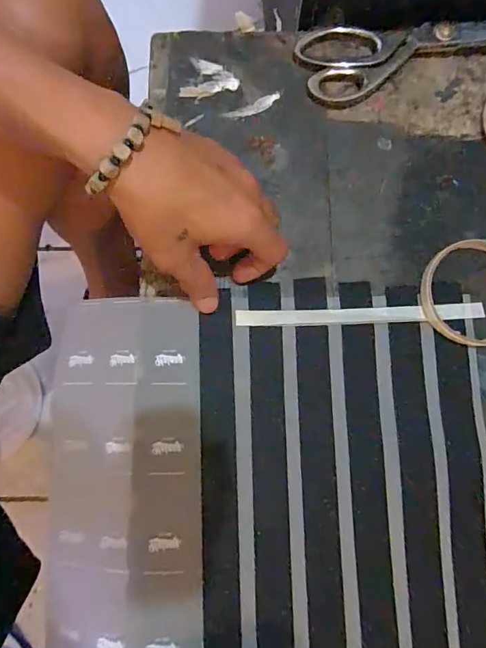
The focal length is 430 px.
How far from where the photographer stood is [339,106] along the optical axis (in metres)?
0.352

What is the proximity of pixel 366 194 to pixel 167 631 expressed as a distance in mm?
350

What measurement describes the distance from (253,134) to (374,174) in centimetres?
10.8

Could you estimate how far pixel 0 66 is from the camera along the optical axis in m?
0.212

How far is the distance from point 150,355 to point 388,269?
199 mm

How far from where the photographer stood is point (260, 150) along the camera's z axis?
346 millimetres

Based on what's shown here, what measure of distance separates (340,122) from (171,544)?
353 millimetres

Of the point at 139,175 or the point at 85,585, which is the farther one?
the point at 85,585

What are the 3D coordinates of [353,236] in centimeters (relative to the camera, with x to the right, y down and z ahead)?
(9.1, -7.4, 34.7)

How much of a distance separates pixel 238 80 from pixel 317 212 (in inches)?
5.25

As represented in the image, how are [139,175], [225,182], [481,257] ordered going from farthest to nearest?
[481,257] > [225,182] > [139,175]

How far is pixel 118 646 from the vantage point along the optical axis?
305mm

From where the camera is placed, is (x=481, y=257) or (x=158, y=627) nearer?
(x=158, y=627)

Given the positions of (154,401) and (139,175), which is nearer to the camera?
(139,175)

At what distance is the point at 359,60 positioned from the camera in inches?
13.59

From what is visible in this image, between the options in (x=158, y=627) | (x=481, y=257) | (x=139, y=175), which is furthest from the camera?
(x=481, y=257)

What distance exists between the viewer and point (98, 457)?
32.1 centimetres

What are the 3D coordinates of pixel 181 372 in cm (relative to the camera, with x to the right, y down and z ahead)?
(-4.5, 3.4, 32.0)

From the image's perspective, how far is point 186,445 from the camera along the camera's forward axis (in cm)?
31.7

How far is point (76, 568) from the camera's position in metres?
0.315

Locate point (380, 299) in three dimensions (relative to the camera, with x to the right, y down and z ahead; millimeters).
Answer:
(109, -22, 337)

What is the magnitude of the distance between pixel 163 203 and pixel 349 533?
0.976ft

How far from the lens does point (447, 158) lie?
353mm
